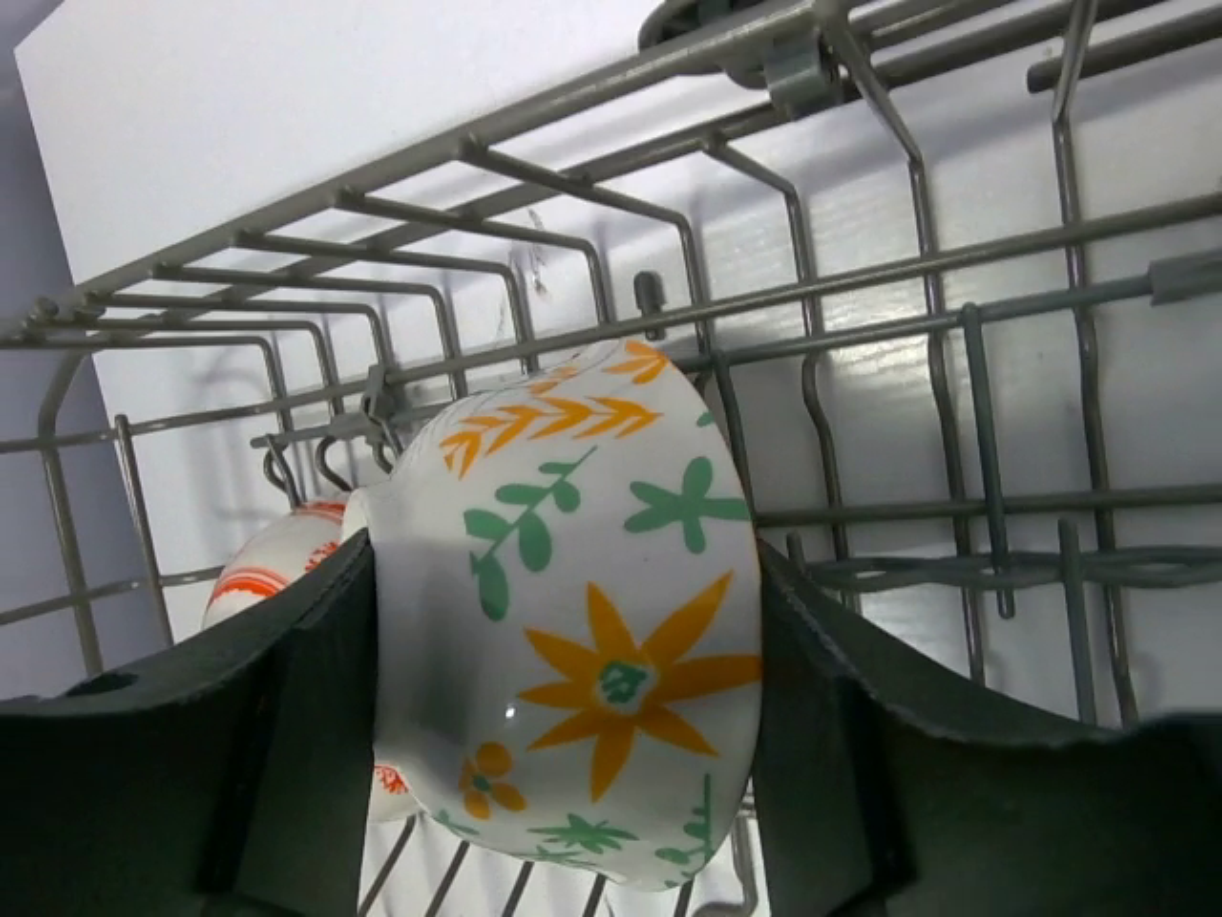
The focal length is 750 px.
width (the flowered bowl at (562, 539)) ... 6.0 cm
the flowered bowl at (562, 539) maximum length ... 8.4 cm
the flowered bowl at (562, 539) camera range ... 11.1 cm
